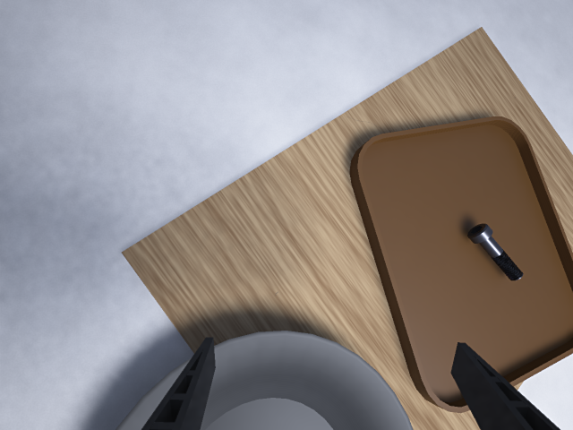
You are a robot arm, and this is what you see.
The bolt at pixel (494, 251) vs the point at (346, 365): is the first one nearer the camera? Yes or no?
No
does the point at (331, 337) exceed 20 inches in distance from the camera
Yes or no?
No
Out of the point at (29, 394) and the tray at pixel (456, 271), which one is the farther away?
The tray at pixel (456, 271)
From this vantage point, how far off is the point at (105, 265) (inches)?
8.3 inches
